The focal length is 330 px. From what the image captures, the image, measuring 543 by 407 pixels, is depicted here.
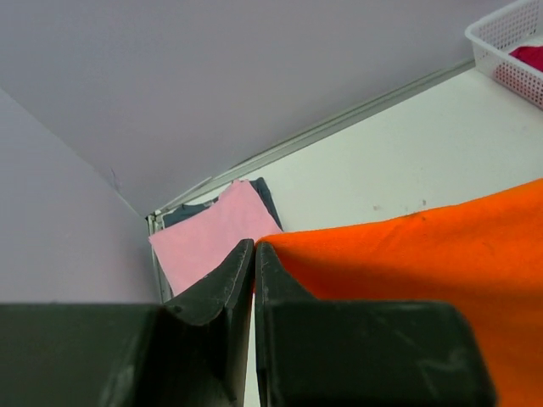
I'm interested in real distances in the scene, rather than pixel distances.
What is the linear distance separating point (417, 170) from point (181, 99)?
53.3cm

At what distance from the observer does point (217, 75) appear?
687mm

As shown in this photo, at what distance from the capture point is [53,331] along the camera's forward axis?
1.28 inches

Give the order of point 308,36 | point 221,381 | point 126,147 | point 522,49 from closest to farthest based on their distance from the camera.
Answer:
point 221,381, point 308,36, point 126,147, point 522,49

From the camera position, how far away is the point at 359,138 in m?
0.825

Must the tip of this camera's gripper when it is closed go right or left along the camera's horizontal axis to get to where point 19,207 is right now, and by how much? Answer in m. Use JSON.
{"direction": "left", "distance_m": 0.367}

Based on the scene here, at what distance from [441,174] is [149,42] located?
637 millimetres

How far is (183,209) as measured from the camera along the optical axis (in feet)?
2.807

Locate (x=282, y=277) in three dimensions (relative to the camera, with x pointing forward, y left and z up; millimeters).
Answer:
(98, -4, -20)

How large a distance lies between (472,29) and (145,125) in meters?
0.800

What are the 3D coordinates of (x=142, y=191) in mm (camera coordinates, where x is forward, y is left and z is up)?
(850, 321, 45)

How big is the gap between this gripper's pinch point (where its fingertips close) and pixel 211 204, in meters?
0.705

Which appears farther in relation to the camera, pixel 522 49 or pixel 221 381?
pixel 522 49

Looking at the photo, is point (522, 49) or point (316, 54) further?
point (522, 49)

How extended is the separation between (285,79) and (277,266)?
2.346 ft

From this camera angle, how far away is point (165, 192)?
883 millimetres

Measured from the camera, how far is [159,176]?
2.733 ft

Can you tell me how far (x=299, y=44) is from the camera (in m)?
0.697

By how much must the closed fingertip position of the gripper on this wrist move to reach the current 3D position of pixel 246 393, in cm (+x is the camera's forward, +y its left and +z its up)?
(43.1, 3.2, -30.8)

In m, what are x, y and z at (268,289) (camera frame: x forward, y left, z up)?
(0.088, 0.000, -0.021)

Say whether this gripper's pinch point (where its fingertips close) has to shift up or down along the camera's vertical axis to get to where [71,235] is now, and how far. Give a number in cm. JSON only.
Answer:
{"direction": "down", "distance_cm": 3.0}

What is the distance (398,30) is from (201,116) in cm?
49.3

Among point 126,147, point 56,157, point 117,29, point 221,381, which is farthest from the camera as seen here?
point 126,147

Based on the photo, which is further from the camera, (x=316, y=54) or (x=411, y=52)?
(x=411, y=52)

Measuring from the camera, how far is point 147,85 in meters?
0.650

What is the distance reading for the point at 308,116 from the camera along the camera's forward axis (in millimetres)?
856

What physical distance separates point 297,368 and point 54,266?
588 millimetres
